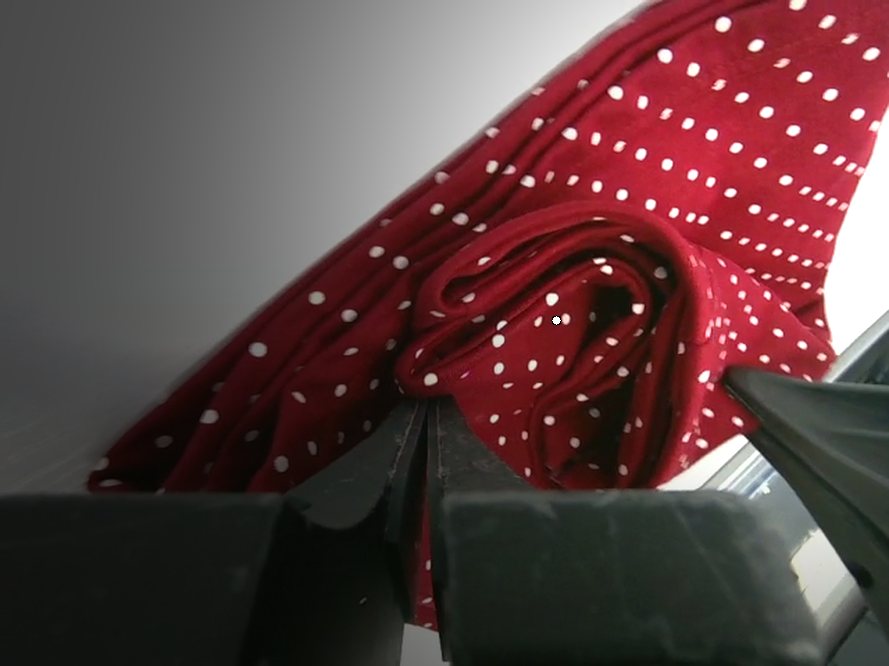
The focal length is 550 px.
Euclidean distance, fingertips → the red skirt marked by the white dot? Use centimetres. About 4.3 cm straight-line.
